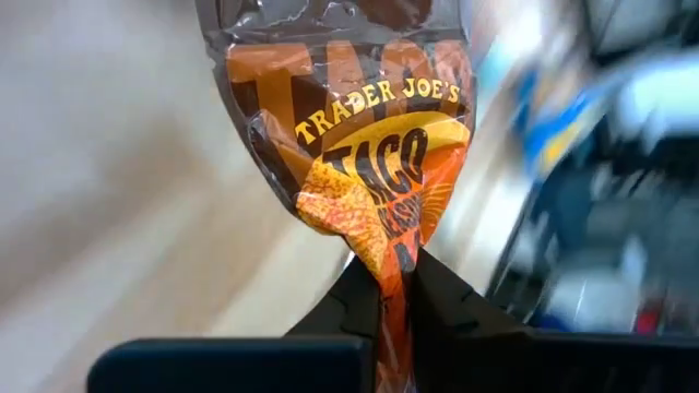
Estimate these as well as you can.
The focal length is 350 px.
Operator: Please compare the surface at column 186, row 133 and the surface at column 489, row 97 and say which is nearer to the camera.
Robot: surface at column 186, row 133
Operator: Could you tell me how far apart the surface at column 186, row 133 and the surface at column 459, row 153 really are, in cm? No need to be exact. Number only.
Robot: 12
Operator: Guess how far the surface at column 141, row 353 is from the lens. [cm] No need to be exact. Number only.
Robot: 4
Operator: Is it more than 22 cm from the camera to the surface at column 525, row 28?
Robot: yes
